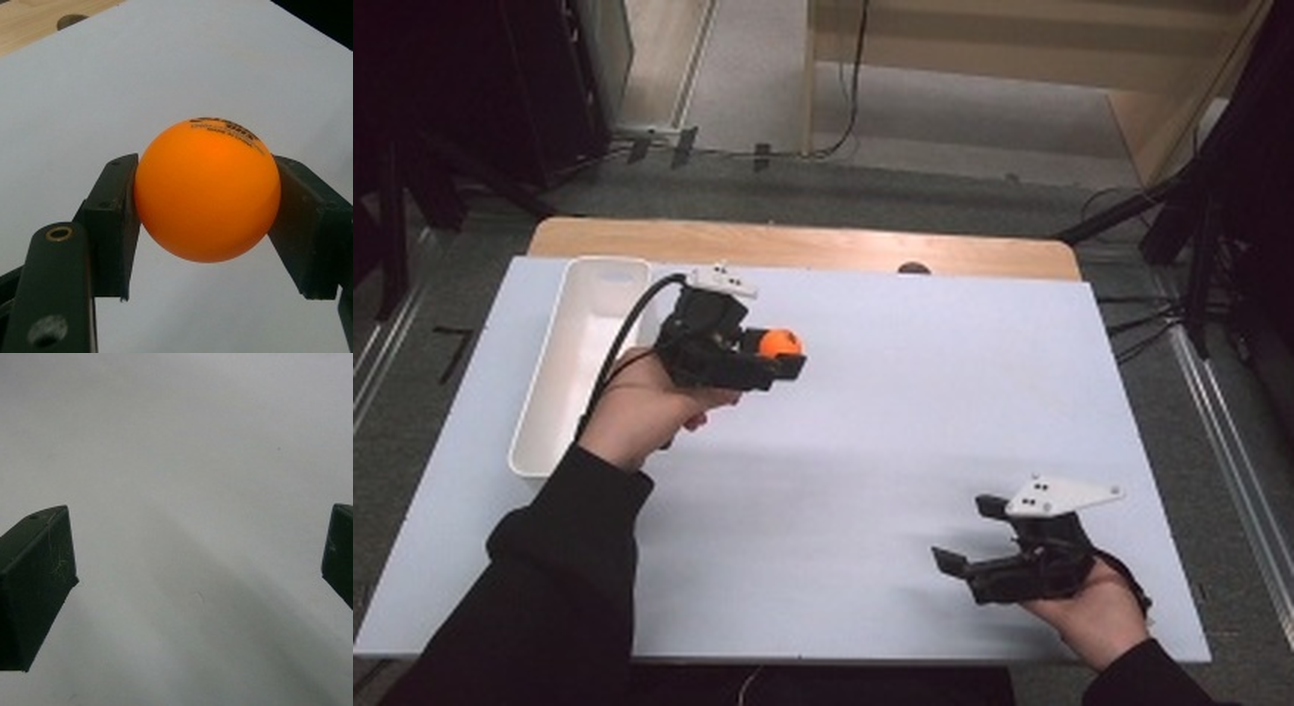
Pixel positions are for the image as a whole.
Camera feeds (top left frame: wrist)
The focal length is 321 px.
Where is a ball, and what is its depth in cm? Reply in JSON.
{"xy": [206, 191], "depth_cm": 8.1}
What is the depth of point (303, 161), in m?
0.32
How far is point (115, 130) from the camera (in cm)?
29.8
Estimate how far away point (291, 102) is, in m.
0.36
